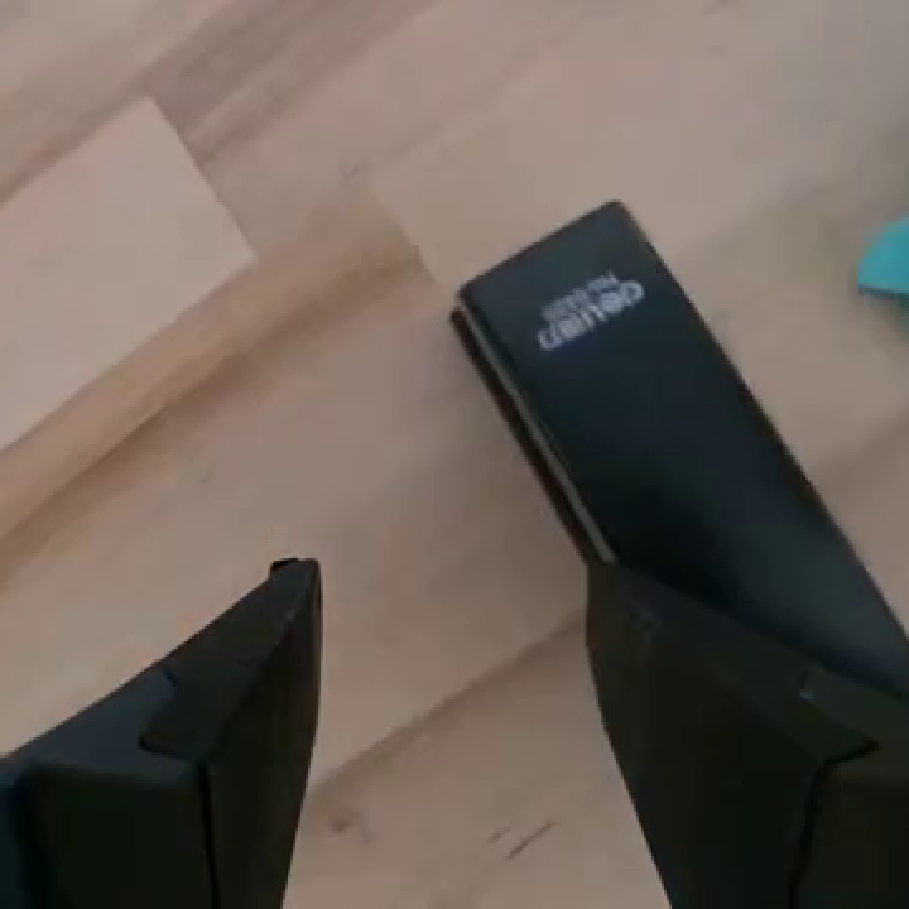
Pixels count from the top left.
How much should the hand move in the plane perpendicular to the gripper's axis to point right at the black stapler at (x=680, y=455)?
3.1 centimeters right and 1.8 centimeters up

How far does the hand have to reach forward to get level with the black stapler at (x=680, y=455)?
1.0 centimeters

